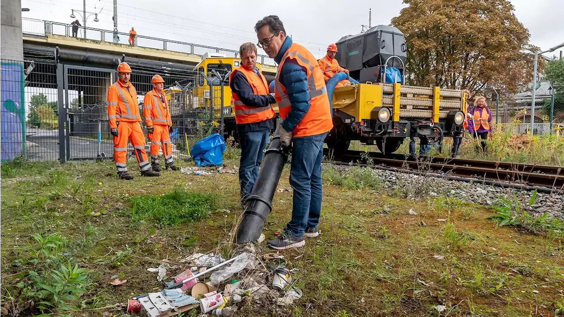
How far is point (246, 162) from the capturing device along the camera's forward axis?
4566 mm

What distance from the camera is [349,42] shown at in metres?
10.4

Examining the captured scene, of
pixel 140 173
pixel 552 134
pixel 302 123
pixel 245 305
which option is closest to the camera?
pixel 245 305

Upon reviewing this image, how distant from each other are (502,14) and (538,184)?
17.4 m

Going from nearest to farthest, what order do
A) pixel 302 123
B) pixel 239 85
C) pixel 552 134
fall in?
pixel 302 123
pixel 239 85
pixel 552 134

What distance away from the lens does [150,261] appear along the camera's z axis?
2.99 metres

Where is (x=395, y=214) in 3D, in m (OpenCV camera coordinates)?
(1.35, 0.66, 4.50)

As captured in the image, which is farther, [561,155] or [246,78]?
[561,155]

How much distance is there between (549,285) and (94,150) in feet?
35.6

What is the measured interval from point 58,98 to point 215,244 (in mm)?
8028

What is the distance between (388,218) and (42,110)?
9.20 meters

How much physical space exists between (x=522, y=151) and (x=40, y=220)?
10.8m

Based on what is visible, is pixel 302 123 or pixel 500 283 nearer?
pixel 500 283

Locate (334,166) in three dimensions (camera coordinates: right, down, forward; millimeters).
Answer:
(1127, 179, 8125)

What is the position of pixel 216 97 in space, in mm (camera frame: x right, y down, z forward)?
(-2042, -1898, 11852)

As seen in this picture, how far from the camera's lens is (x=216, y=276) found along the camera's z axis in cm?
251

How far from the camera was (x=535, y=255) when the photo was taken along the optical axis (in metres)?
3.19

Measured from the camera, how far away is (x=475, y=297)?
246cm

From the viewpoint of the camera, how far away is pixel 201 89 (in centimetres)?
1241

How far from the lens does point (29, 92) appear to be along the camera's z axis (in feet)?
30.5

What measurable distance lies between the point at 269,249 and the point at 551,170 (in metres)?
6.19

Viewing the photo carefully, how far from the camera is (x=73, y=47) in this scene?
27.1 meters

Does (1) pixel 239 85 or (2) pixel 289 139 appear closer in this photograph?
(2) pixel 289 139
